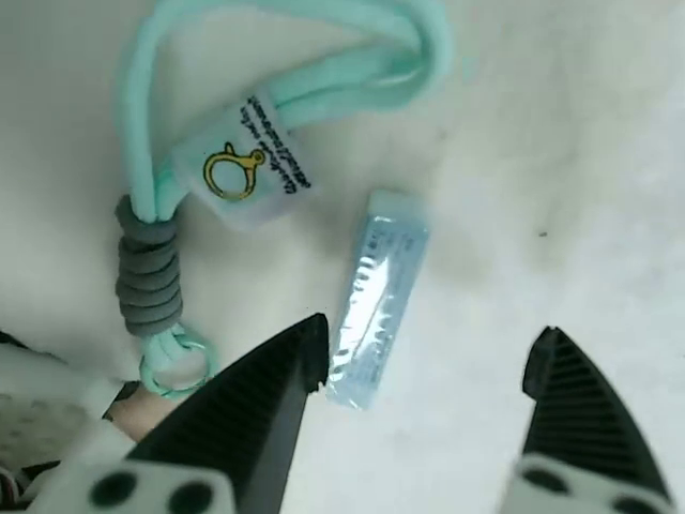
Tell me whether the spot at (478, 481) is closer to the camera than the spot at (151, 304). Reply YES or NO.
NO.

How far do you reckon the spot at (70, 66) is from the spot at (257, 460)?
12.5cm.

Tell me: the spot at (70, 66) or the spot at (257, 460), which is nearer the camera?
The spot at (257, 460).

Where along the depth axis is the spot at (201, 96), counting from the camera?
14.2cm.

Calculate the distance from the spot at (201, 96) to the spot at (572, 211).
11.7cm.

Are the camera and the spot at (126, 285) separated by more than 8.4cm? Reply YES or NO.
YES.

